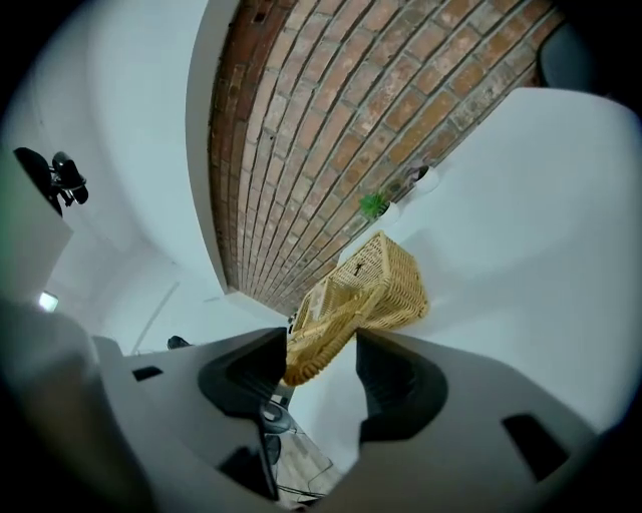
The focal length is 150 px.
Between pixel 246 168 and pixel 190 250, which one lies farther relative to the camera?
pixel 190 250

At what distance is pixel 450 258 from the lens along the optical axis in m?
0.191

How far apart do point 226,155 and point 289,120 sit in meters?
0.312

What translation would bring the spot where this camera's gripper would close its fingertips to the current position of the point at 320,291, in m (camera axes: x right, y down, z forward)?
(0.007, 0.031, 0.243)

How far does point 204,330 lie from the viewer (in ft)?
5.008

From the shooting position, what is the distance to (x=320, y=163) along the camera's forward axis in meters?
0.418

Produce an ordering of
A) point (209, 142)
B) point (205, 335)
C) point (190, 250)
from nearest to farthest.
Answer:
1. point (209, 142)
2. point (190, 250)
3. point (205, 335)

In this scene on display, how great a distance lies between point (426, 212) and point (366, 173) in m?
0.207

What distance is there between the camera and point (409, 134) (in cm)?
28.1

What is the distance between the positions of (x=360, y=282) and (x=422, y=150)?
1.202 ft

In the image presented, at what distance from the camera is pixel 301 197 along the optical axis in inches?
20.96

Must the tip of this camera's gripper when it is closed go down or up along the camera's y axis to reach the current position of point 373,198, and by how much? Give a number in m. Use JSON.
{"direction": "up", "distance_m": 0.201}

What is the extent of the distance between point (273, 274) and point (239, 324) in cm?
121.1

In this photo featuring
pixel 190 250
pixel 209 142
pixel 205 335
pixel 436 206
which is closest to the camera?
pixel 436 206

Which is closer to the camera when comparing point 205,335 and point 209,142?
point 209,142

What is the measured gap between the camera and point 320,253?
2.402ft

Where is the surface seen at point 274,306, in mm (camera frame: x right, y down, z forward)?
(-562, 622, 1756)

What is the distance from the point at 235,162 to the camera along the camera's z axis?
0.492 m

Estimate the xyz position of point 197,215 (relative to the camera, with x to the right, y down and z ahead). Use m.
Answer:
(-0.584, -0.187, 0.591)

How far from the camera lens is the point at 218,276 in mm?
1262

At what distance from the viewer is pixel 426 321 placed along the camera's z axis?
0.182 m

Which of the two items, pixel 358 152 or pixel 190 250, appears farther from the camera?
pixel 190 250

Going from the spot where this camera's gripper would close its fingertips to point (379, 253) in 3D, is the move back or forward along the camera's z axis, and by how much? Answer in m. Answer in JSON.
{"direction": "forward", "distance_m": 0.110}

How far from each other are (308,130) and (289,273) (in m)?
0.802

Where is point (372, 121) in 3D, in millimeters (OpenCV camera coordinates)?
(129, -329, 290)

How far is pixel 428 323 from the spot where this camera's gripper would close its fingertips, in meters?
0.181

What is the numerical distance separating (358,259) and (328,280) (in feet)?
0.394
